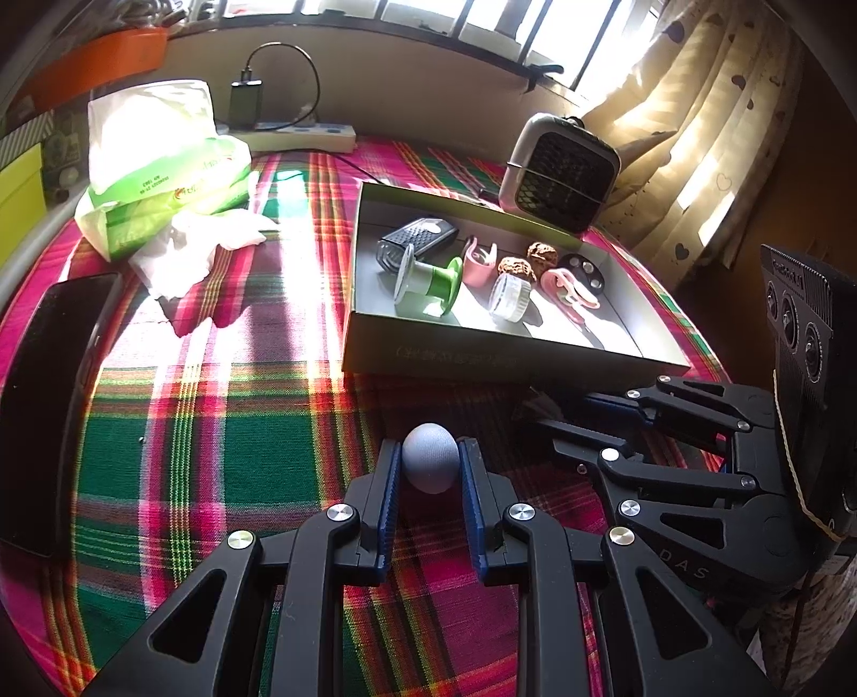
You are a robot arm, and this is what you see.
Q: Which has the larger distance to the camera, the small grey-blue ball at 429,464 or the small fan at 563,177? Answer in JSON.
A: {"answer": "small fan"}
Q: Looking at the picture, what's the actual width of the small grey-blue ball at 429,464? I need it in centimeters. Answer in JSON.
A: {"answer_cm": 2.0}
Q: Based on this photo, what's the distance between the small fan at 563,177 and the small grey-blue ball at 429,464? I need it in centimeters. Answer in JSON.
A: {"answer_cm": 32.2}
